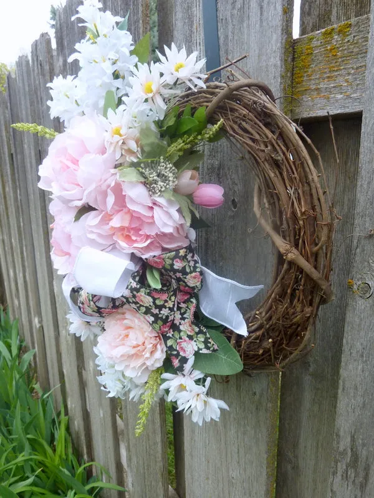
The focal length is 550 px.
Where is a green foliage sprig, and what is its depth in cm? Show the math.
Pixel: (148, 399)
Opposite edges: (136, 435), (161, 366)
Size in the image = √((161 - 136)² + (435 - 366)²) = 73 px
Actual size ≈ 10.0 cm
Distance from the camera = focal length × actual size / size in the image = 550 × 10.0 / 73 = 75.3 cm
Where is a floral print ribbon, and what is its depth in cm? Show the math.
Pixel: (162, 304)
Opposite edges: (75, 287), (217, 346)
Size in the image = √((217 - 75)² + (346 - 287)²) = 154 px
Actual size ≈ 21.3 cm
Distance from the camera = focal length × actual size / size in the image = 550 × 21.3 / 154 = 76.1 cm
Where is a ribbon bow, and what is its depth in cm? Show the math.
Pixel: (162, 300)
Opposite edges: (67, 277), (242, 319)
Size in the image = √((242 - 67)² + (319 - 277)²) = 180 px
Actual size ≈ 24.8 cm
Distance from the camera = focal length × actual size / size in the image = 550 × 24.8 / 180 = 75.8 cm
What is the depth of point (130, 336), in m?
0.747
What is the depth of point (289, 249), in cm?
67.4
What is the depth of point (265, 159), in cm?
68.9
